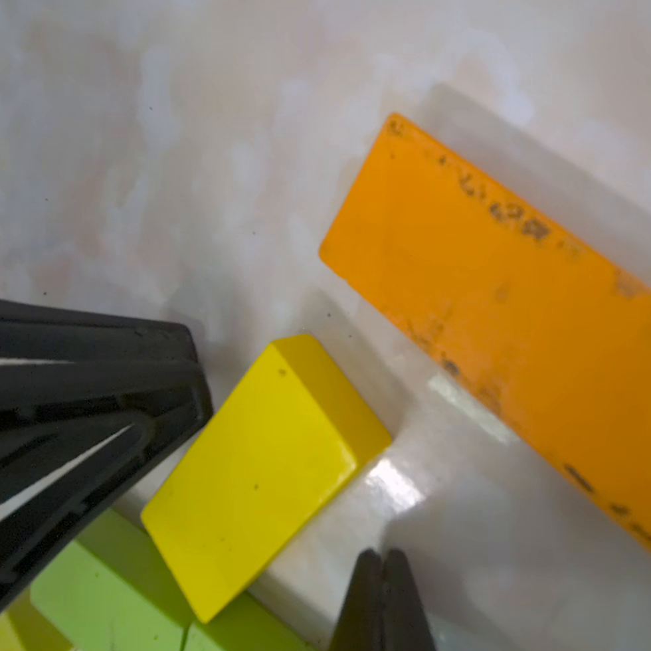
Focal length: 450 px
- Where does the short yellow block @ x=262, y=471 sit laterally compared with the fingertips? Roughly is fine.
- From here, 3 cm to the left.
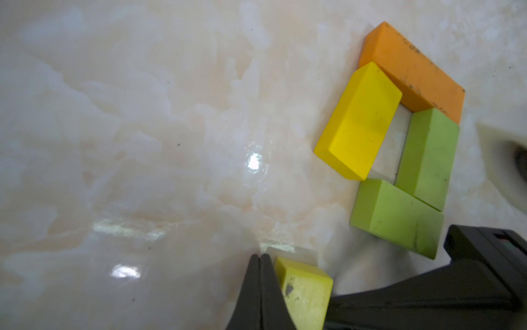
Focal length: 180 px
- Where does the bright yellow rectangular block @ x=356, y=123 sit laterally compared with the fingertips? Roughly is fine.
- From here, 5 cm to the right.
